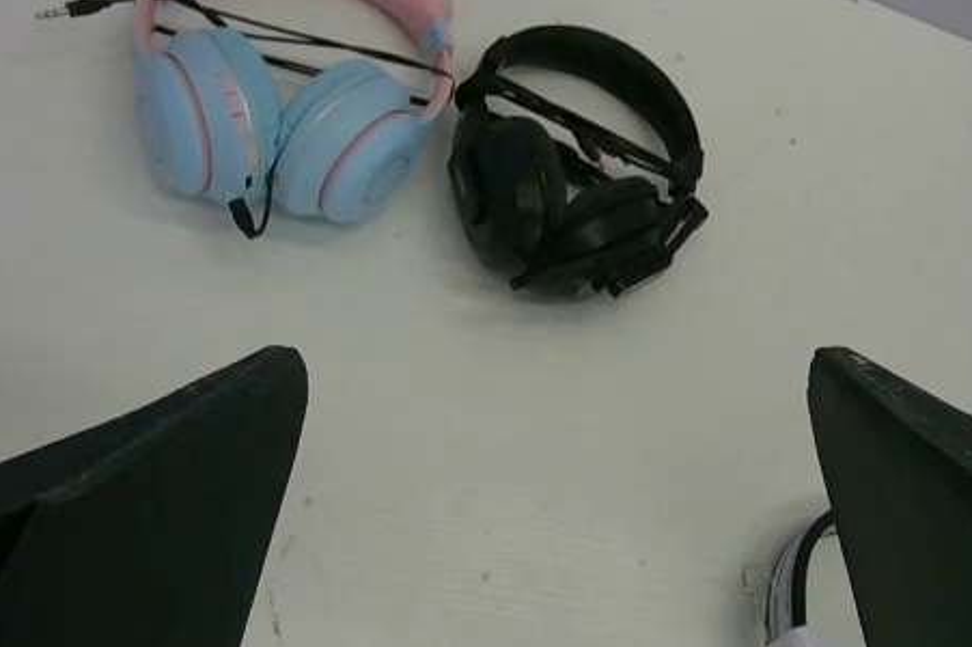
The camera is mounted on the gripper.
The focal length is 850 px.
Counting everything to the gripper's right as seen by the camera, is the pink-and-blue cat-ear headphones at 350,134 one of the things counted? no
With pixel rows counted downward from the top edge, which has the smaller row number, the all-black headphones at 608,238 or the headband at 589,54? the headband
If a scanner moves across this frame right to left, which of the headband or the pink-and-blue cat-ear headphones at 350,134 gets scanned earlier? the headband
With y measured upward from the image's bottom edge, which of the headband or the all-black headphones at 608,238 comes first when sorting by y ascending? the all-black headphones
